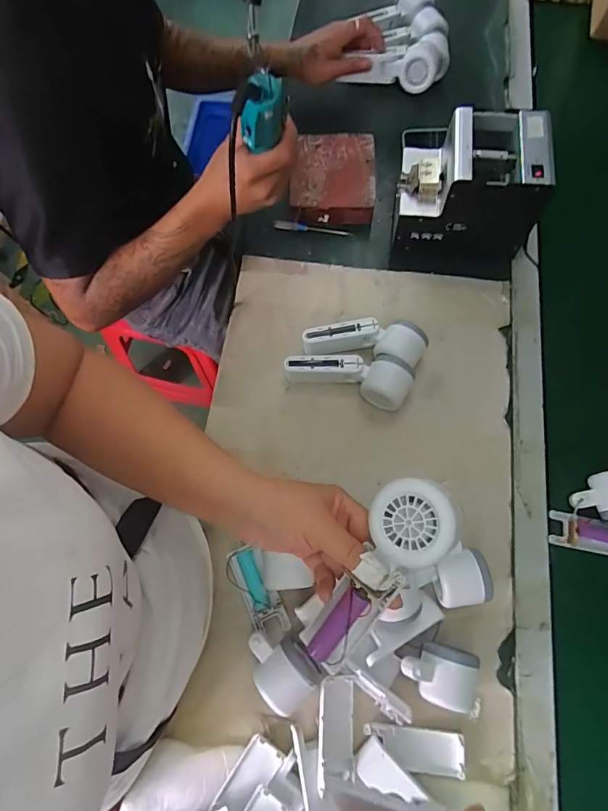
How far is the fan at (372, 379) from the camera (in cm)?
59.6
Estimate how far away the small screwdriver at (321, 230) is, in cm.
70.3
